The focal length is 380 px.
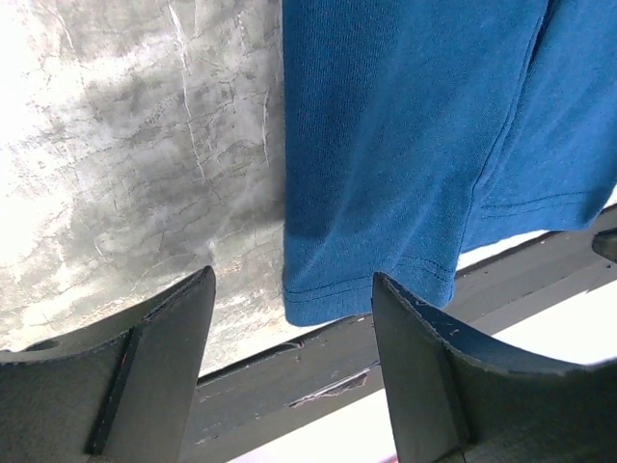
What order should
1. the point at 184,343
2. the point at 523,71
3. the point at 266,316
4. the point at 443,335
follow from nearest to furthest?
the point at 443,335, the point at 184,343, the point at 523,71, the point at 266,316

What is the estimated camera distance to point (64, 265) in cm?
13.1

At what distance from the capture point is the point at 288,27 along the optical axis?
105 mm

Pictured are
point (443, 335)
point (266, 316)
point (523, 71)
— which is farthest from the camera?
point (266, 316)

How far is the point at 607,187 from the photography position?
0.222m

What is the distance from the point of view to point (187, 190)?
13.0 centimetres

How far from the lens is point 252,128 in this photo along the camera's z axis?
0.124 m

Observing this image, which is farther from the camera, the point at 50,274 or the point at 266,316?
the point at 266,316

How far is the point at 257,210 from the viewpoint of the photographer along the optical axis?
0.485 feet

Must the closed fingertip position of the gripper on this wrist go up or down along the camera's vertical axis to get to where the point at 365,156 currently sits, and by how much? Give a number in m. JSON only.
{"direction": "up", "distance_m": 0.047}

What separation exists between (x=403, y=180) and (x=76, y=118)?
0.117 m

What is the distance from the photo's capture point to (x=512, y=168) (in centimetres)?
18.3

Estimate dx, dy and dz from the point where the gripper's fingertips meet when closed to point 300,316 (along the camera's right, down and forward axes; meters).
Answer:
(0.003, 0.023, 0.038)

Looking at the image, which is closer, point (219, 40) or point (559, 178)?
point (219, 40)

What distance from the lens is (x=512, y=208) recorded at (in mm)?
204

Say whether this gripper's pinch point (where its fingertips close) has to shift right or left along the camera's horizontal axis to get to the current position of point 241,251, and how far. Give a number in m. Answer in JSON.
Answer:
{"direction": "left", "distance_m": 0.022}

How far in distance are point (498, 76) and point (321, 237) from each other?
0.293 ft

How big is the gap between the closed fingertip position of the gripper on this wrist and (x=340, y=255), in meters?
0.032

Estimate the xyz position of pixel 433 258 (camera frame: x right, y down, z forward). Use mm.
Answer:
(64, 13, 190)

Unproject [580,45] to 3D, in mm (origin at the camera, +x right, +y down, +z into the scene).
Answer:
(107, -73, 146)

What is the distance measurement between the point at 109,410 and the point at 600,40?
8.11 inches

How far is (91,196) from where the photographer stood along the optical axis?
0.118m

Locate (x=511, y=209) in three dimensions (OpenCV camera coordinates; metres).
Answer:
(0.112, -0.013, 0.205)

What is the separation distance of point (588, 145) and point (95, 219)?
23.4cm

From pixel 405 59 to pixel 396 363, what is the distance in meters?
0.095

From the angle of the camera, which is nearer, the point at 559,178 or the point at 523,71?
the point at 523,71

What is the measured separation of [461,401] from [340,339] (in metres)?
0.181
